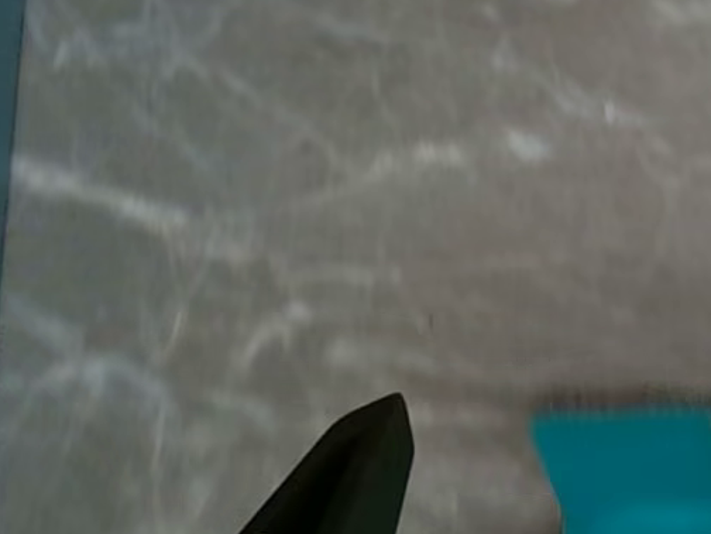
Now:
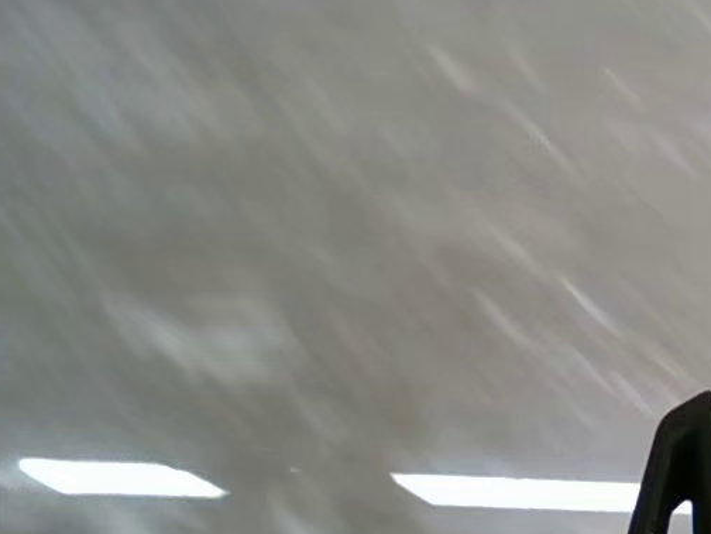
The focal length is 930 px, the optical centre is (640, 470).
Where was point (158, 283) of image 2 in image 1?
out of view
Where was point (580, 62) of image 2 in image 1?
out of view
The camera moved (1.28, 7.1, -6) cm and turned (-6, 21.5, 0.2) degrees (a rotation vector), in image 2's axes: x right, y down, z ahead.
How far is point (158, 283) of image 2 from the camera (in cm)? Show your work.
Same point in image 1: out of view, so can't triangulate
Depth ≈ 24.6 cm
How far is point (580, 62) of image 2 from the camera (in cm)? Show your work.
Same point in image 1: out of view, so can't triangulate
Depth ≈ 29.6 cm
